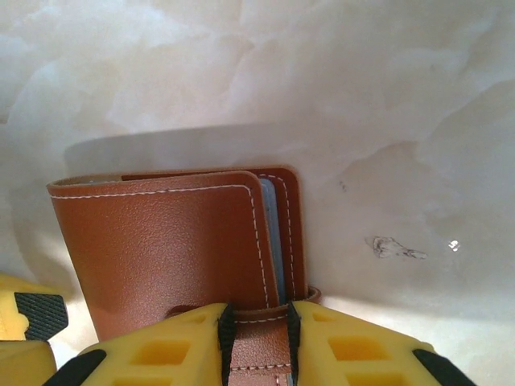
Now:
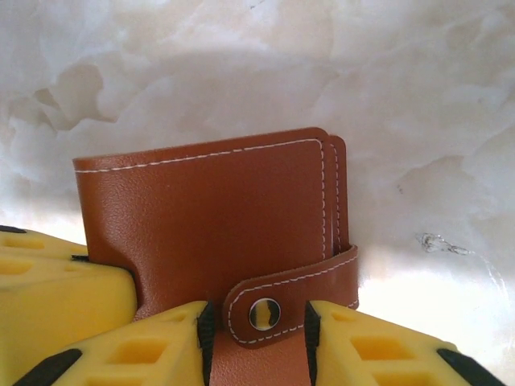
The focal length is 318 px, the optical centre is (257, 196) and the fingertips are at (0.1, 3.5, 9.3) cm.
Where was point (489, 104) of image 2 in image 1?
[445, 72]
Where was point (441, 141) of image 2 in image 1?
[387, 124]
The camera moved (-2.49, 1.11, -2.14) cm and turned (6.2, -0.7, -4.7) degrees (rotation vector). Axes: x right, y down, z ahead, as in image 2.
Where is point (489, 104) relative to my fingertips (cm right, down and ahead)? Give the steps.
Match in image 1: (445, 72)
Lens distortion: small
Corrected for the turn = (445, 72) rotated by (-6.2, 0.7, 4.7) degrees = (452, 125)
Shift in x = 452 - 489 = -37 px
Pixels from centre = 452 - 257 = 195 px
Depth = (focal length * move right - pixels from centre * move ahead) / shift = (318 * (-2.49) - 195 * (-2.14)) / (-37) = (-791.82 - (-417.3)) / (-37) = -374.52 / (-37) = 10.1 cm
Right of the camera: about 7.5 cm
Down from the camera: about -3.0 cm
From the fingertips = (right, down, depth) - fingertips = (7.5, -3.0, 10.1) - (0.1, 3.5, 9.3) = (7.4, -6.5, 0.8) cm
Between the fingers? no
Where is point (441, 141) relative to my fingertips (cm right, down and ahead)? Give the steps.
Match in image 1: (387, 124)
Lens distortion: small
Corrected for the turn = (387, 124) rotated by (-6.2, 0.7, 4.7) degrees = (393, 170)
Shift in x = 393 - 441 = -48 px
Pixels from centre = 393 - 257 = 136 px
Depth = (focal length * move right - pixels from centre * move ahead) / shift = (318 * (-2.49) - 136 * (-2.14)) / (-48) = (-791.82 - (-291.04)) / (-48) = -500.78 / (-48) = 10.4 cm
Right of the camera = (x - centre x) * depth / focal length = (441 - 257) * 10.4 / 318 = 6.0 cm
Down from the camera = (y - centre y) * depth / focal length = (141 - 196) * 10.4 / 318 = -1.8 cm
From the fingertips = (right, down, depth) - fingertips = (6.0, -1.8, 10.4) - (0.1, 3.5, 9.3) = (5.9, -5.3, 1.1) cm
Between the fingers? no
